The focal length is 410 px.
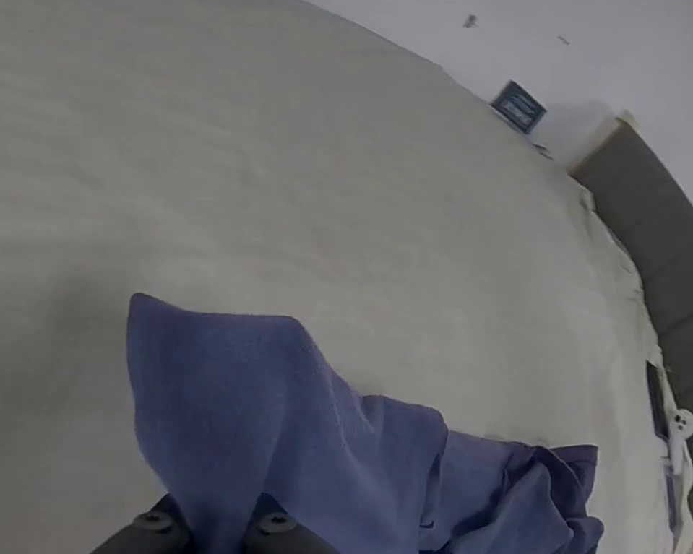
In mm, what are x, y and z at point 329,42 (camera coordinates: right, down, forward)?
(-4, -411, 656)

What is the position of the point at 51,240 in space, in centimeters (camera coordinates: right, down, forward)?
(-16.4, -2.5, 19.0)

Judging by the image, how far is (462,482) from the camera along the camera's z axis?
0.838ft

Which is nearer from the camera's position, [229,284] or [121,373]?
[121,373]

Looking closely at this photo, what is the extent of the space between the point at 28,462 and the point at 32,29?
0.404 meters

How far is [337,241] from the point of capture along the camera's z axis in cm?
33.4

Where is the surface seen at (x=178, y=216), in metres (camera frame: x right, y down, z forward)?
(-0.109, -0.042, 0.253)

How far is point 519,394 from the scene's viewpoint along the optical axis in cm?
39.6

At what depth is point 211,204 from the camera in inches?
10.89

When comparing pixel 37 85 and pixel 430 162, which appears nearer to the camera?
pixel 37 85

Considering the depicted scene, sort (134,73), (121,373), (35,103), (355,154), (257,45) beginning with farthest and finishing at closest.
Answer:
(257,45), (355,154), (134,73), (35,103), (121,373)

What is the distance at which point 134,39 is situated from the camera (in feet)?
1.138

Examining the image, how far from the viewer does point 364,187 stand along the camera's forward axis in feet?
1.334

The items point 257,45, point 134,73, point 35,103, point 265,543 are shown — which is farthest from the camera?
point 257,45

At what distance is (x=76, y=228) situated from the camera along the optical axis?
20.4cm

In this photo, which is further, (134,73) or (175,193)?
(134,73)

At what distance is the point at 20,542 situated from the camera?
0.354 ft

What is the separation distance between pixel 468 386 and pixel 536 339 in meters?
0.183

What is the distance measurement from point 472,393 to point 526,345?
0.146 m

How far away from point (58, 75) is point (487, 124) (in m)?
0.917

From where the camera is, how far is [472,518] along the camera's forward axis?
0.250 m

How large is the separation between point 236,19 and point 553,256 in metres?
0.619

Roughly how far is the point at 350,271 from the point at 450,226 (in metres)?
0.199
